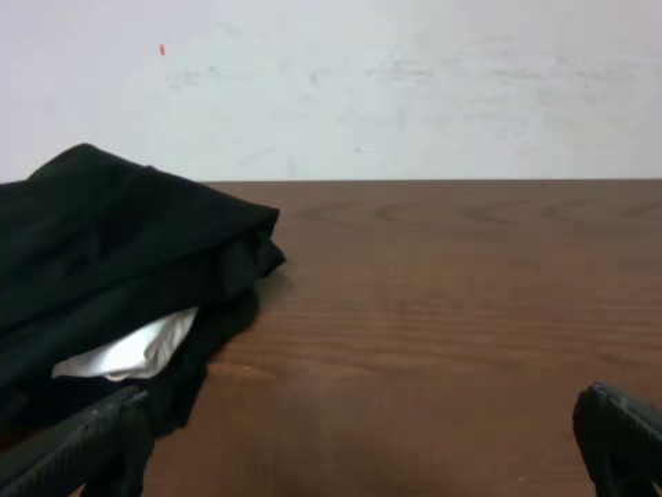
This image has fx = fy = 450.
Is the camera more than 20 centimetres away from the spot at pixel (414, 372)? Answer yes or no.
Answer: Yes
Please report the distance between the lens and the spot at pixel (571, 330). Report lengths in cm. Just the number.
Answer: 34.6
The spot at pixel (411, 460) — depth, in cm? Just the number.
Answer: 25.9
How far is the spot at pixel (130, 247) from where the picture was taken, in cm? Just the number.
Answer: 29.7
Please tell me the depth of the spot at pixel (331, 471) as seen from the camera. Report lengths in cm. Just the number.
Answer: 25.6
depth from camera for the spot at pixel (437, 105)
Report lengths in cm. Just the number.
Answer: 55.7
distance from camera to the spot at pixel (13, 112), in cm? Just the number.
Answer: 61.0
